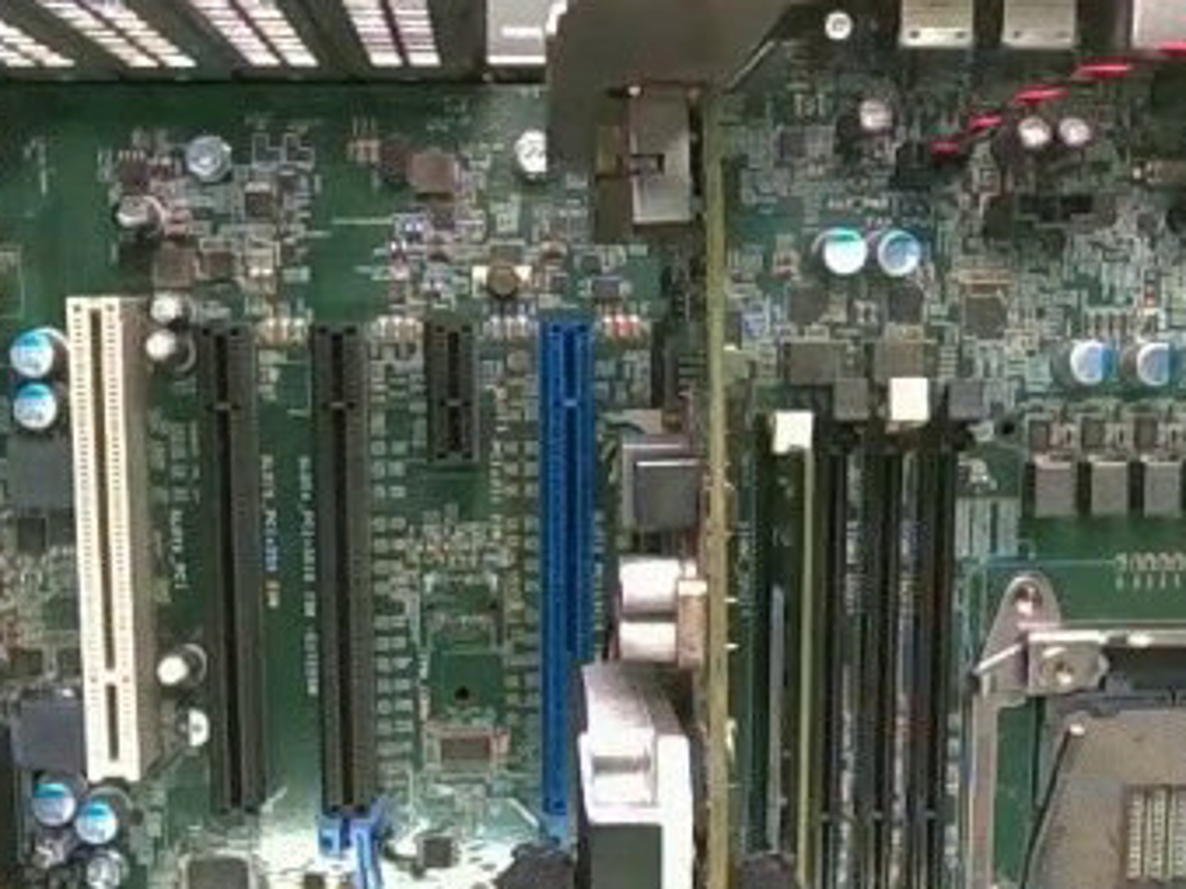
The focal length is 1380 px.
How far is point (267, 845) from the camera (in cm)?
26.0
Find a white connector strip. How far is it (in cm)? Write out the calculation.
Position in the image: (103, 323)
Endpoints: (104, 297), (123, 777)
Apparent size = sqrt((123 - 104)**2 + (777 - 297)**2) = 480 px
Physical size ~ 8.4 cm
Distance = focal length * physical size / apparent size = 1380 * 8.4 / 480 = 24.1 cm
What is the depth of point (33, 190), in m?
0.247
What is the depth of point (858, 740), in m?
0.263
